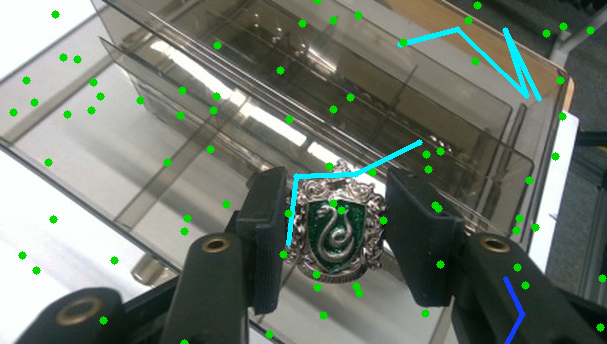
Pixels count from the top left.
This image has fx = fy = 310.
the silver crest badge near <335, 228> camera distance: 84mm
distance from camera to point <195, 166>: 230mm
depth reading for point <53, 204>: 204mm
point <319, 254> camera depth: 84mm
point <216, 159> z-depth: 234mm
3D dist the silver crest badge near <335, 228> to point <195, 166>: 172mm
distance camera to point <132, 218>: 209mm
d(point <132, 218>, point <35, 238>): 57mm
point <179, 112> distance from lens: 208mm
